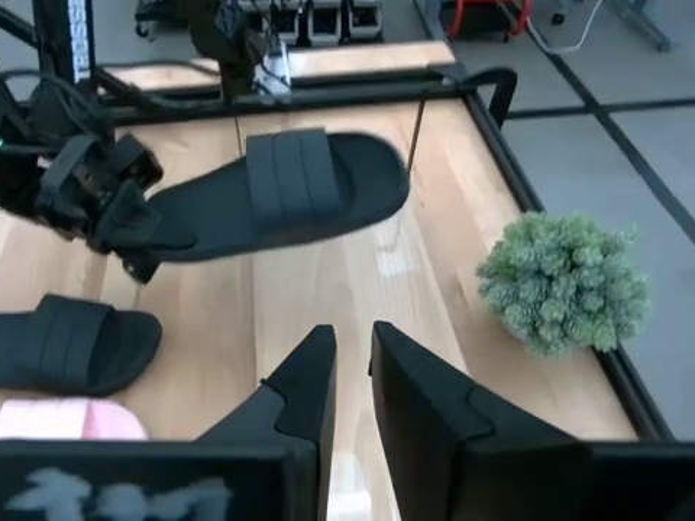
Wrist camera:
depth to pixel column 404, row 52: 0.872 m
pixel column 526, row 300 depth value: 0.422 m
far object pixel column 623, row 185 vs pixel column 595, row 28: pixel column 595, row 28
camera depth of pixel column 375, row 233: 0.545 m
